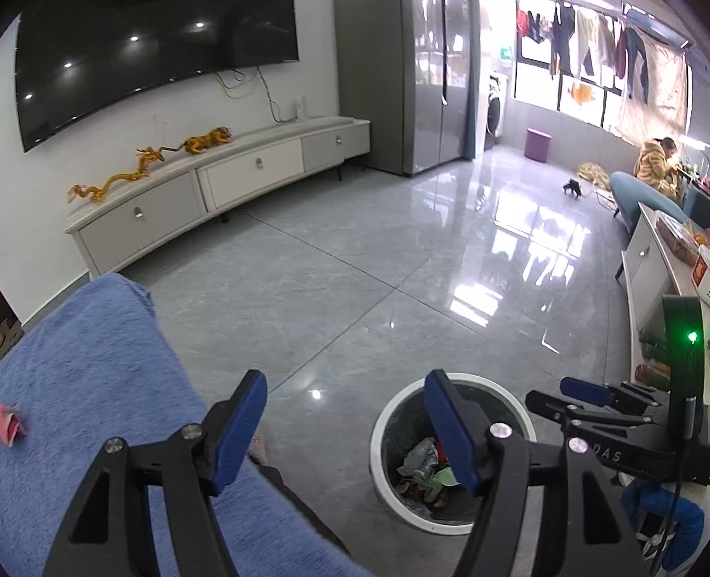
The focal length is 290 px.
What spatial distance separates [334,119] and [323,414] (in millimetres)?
1753

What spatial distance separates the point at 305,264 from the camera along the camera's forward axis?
1.09 meters

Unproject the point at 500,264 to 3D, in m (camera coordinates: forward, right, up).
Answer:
(1.090, 0.603, 0.104)

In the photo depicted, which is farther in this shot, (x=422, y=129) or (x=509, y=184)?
(x=509, y=184)

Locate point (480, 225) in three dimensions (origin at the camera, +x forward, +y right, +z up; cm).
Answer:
(134.7, 63.8, 32.2)

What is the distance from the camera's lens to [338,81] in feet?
5.49

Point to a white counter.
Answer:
(665, 272)

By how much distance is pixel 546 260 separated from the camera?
1126 millimetres

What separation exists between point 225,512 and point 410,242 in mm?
1180

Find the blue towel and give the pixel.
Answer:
(92,380)

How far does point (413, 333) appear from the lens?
0.82m

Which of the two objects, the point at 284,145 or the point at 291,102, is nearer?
the point at 284,145

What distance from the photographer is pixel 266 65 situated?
1.25 metres

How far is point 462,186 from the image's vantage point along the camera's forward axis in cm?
176.2

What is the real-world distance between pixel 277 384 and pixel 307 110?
1710 millimetres

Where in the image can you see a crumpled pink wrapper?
(6,421)

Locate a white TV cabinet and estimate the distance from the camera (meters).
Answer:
(219,183), 1.177 meters

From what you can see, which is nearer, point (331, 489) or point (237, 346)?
point (331, 489)

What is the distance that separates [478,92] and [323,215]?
1827 mm

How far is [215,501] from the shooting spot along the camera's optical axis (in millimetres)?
123

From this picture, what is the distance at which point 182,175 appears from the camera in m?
1.01
